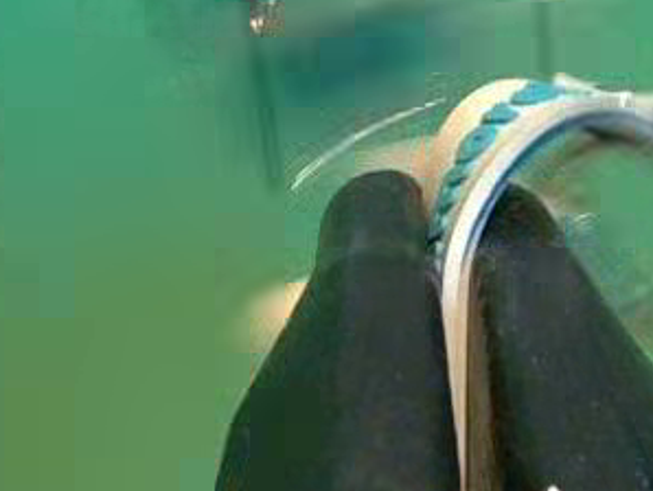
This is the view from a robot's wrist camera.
closer one? point (476,371) / point (125,156)
Use a full sentence.

Looking at point (476,371) and point (125,156), the camera sits closer to point (476,371).

depth of point (480,250)
Roughly is fine. Use a full sentence.

From the look of it, point (480,250) is 3 inches from the camera.

i need the depth for point (60,82)
Roughly is fine. Tell me briefly.

The picture puts point (60,82) at a depth of 8 inches.

the depth at point (209,33)? Roughly is fine. Tell me briefly.

Point (209,33) lies at roughly 8 inches from the camera.

please estimate depth for point (281,121)
Roughly is fine. Use a full sentence.

From the viewpoint of this photo, point (281,121) is 9 inches away.

How much distance lies between point (480,250) and point (125,156), point to point? Roughly is fine. Tell me briefly.

Point (480,250) and point (125,156) are 6 inches apart.

